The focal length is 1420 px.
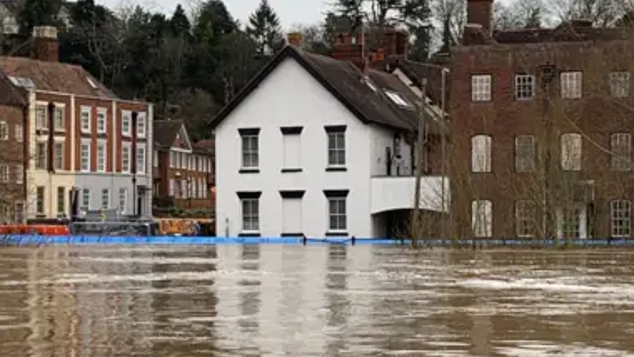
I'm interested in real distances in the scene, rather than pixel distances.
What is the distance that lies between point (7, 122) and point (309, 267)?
51.2m

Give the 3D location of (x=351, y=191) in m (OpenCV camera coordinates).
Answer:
(1.53, 0.56, 63.70)

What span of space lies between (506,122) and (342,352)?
50042 mm

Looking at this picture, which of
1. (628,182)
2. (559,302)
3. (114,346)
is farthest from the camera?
(628,182)

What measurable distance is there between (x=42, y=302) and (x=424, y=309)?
510 centimetres

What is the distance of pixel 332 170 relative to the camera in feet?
210

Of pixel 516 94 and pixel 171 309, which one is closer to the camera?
pixel 171 309

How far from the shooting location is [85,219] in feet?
253

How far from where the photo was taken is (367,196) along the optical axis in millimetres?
63367

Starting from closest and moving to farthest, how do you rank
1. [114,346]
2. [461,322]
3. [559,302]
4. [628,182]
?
[114,346]
[461,322]
[559,302]
[628,182]

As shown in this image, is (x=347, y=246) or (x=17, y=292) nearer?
(x=17, y=292)

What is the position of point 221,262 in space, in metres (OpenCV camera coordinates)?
(-2.35, 2.07, 34.79)

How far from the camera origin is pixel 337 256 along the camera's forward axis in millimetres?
41539

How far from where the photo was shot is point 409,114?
71064 mm

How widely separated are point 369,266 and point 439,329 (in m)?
17.9

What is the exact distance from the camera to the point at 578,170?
171 feet

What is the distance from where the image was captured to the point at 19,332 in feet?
46.7

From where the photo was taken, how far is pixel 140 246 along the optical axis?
54.7 meters

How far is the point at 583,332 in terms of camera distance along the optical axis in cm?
1434

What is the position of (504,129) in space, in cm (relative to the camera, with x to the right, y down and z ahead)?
(811, -213, 6163)

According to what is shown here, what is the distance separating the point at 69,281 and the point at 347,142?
3972cm

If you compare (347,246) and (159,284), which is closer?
(159,284)

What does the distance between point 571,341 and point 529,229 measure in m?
36.7
